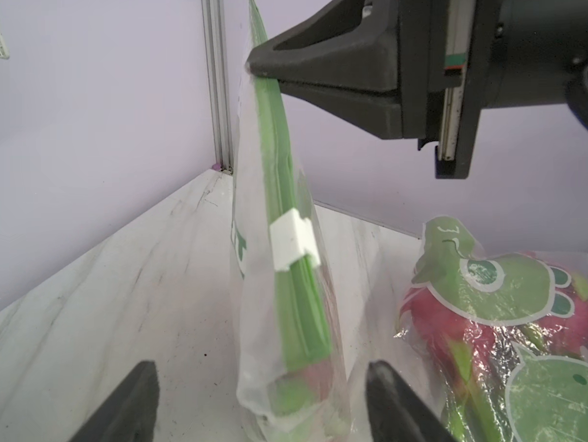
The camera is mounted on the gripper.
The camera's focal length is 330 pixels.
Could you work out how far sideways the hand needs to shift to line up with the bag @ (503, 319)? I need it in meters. 0.237 meters to the right
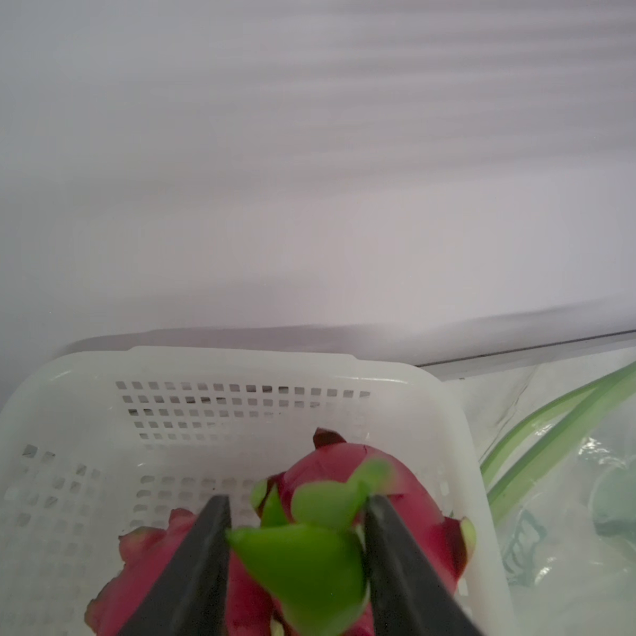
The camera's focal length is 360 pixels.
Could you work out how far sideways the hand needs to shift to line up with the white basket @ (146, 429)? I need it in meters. 0.112 meters to the left
